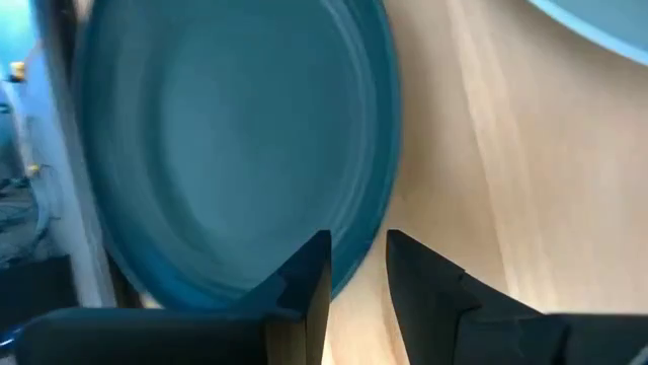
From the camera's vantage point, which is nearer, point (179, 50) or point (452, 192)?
point (452, 192)

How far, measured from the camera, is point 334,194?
14.0 cm

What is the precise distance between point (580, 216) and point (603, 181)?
0.041 ft

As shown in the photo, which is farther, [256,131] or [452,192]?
[256,131]

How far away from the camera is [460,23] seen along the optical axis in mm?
117

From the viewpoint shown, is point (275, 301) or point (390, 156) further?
point (390, 156)

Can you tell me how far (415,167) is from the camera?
0.13m

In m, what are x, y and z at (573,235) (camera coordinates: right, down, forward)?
(0.081, 0.016, 0.107)

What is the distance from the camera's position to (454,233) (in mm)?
126

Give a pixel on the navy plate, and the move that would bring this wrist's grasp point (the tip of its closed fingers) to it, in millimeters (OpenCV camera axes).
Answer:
[233,141], offset (-56, -41, 53)

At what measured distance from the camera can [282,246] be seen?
15.4 centimetres

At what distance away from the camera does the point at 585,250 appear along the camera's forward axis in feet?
0.35

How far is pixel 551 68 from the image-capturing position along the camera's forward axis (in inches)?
4.12

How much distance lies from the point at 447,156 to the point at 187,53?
13.8 cm

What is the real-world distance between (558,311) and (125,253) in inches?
8.30

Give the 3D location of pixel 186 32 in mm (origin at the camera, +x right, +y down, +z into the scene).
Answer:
(-71, -78, 166)

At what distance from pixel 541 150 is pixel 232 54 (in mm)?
136

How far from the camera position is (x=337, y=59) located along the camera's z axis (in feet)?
0.43
